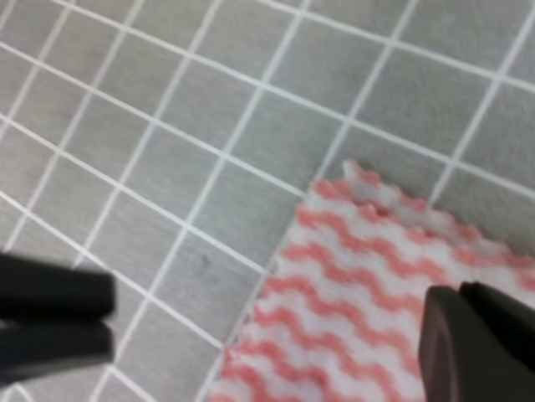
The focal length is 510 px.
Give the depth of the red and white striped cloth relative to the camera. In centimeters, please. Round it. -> 21 centimeters
